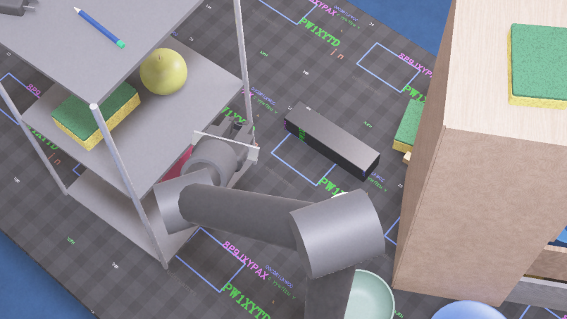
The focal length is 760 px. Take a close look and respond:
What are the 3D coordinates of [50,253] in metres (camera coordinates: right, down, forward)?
(-0.422, 0.171, 1.382)

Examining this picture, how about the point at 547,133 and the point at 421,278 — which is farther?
the point at 421,278

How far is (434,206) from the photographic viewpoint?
1.02m

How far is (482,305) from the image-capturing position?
1.30 meters

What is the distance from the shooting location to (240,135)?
1.11 m

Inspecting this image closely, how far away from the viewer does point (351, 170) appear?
143.3cm

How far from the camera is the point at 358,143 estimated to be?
1.43 metres

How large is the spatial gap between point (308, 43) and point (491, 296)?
0.64m

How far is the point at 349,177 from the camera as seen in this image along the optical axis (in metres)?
1.44

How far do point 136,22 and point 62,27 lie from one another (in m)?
0.09

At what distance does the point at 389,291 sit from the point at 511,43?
21.99 inches

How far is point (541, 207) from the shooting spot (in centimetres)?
96.9

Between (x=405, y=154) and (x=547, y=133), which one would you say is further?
(x=405, y=154)

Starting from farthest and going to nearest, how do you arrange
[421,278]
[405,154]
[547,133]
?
[405,154]
[421,278]
[547,133]

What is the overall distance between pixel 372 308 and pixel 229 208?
0.61 meters

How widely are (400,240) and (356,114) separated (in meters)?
0.32

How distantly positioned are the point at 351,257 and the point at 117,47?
440 millimetres

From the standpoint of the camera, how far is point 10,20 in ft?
3.12

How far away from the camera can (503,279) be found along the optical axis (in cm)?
120.7

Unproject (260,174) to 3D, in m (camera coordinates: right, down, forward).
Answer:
(-0.043, 0.029, 1.449)

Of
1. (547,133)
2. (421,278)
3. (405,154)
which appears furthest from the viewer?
(405,154)

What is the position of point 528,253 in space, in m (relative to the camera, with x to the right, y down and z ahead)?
(0.353, 0.135, 1.099)
